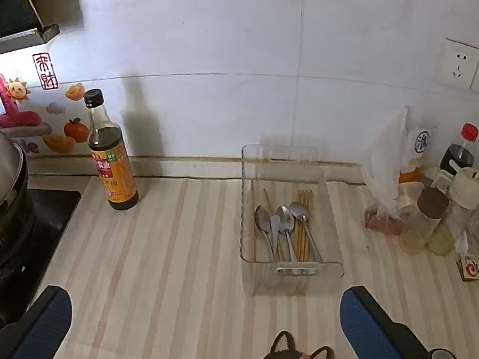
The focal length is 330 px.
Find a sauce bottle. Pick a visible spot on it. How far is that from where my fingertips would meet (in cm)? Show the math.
Where the fingertips would meet: at (202, 278), depth ≈ 13.1 cm
Sauce bottle: at (108, 149), depth ≈ 52.1 cm
Ahead = object depth − fingertip depth = 52.1 − 13.1 = 39.0 cm
Right of the fingertips ≈ -15.6 cm
Down from the fingertips ≈ -10.6 cm
Straight-line distance = √(ahead² + right² + down²) = √(39.0² + (-15.6)² + (-10.6)²) = 43.3 cm
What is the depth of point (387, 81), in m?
0.471
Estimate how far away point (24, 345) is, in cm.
7.6
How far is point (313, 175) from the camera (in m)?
0.627
